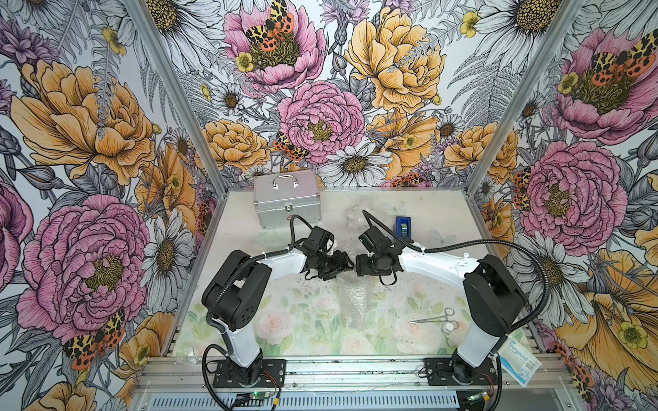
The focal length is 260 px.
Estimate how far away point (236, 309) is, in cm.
47.9
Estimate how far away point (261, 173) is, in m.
1.210
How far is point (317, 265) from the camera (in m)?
0.797
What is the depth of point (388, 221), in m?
1.139
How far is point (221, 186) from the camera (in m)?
1.230
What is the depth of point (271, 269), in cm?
51.9
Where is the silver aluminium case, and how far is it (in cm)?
(277, 197), 99.8 cm
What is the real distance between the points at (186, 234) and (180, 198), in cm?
13.7
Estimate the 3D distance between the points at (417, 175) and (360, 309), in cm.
70.2
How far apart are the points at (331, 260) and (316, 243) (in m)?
0.102
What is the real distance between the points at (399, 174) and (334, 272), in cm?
61.3
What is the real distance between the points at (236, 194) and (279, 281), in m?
0.523
